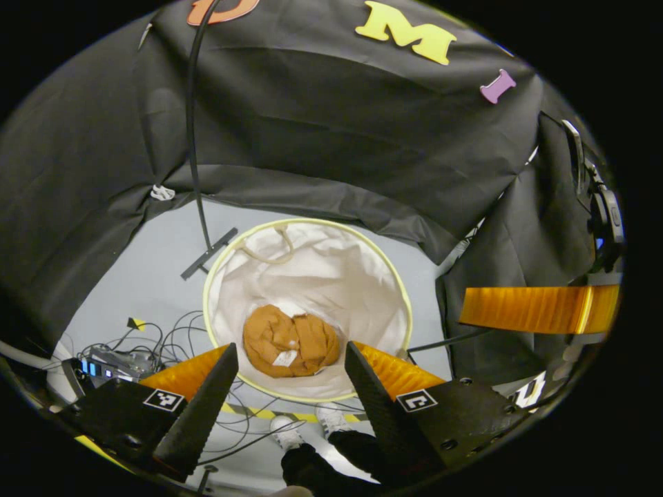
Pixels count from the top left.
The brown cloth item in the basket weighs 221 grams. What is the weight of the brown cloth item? The brown cloth item weighs 221 grams.
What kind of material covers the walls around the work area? The walls are covered with black fabric-like sheeting.
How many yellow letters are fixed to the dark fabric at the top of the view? There is one yellow letter on the dark fabric.
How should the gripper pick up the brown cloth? Reach in, pinch a fold and lift.
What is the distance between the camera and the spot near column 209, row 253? 0.808 m
